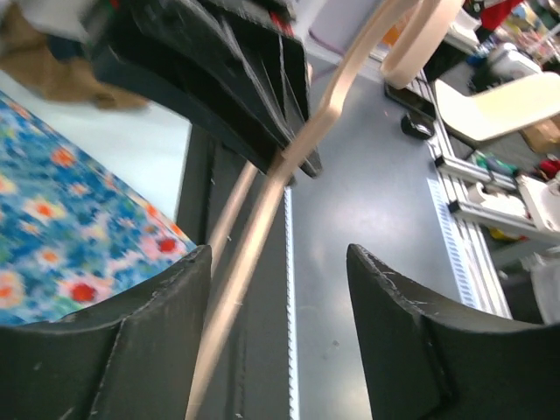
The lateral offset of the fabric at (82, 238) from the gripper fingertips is 22.3 centimeters to the left.
